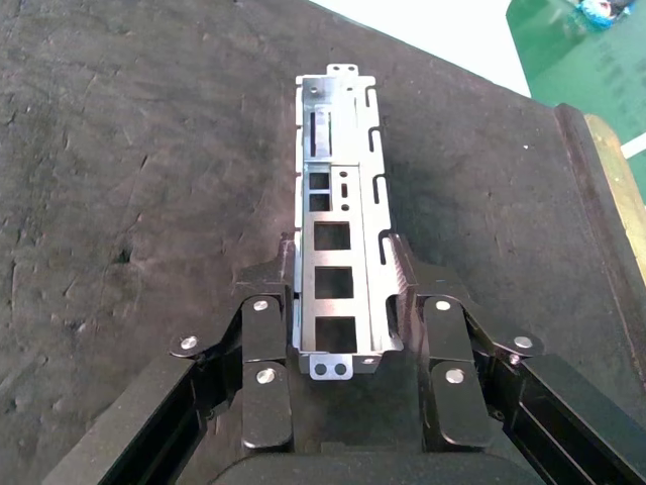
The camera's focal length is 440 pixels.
At what distance from the camera does pixel x=527, y=156 appear, in cm? Roughly is fine. Use a full sentence.
Answer:
Pixel x=527, y=156 lies at roughly 27 cm from the camera.
What's the camera's distance to pixel x=621, y=348, in cm? Roughly is fine. Use a full sentence.
Answer:
Along the camera's viewing axis, pixel x=621, y=348 is 25 cm out.
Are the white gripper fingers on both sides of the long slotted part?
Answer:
There's a finger on each side, but they're black, not white.
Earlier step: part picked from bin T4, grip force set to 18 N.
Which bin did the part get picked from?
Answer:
Bin T4
What is the Euclidean distance between pixel x=22, y=193 and the spot seen at x=90, y=202, in cm? Roughly is fine. Use a full sentence.
Answer:
The spot seen at x=90, y=202 lies at a distance from pixel x=22, y=193 of about 2 cm.
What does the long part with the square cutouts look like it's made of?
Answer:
Sheet metal
Check the photo: how much farther is pixel x=562, y=295 than the spot seen at x=90, y=202, in cm? Roughly is fine. Use a full sentence.
Answer:
The depth gap between the spot seen at x=90, y=202 and the farther pixel x=562, y=295 is 9 cm.
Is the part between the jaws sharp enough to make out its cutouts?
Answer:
Yes, it's clear enough to see the cutouts easily.
